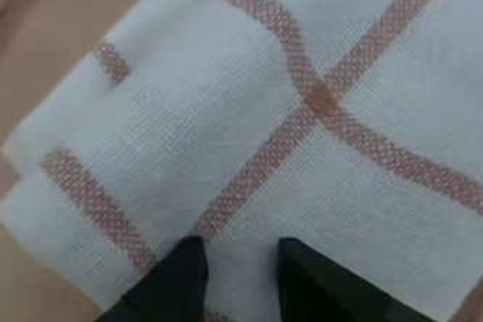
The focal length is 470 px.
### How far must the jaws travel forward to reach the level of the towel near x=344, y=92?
Close to 0.6 inches.

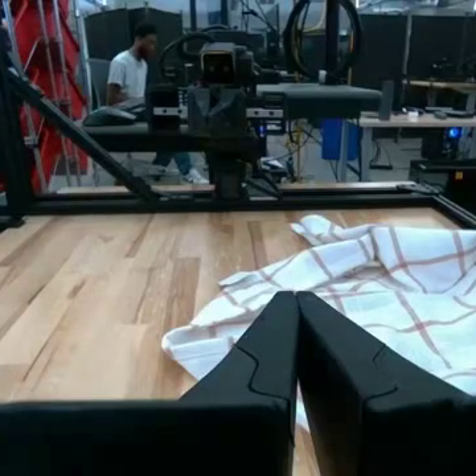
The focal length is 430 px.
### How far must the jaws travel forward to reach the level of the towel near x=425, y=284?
Close to 13.4 inches.

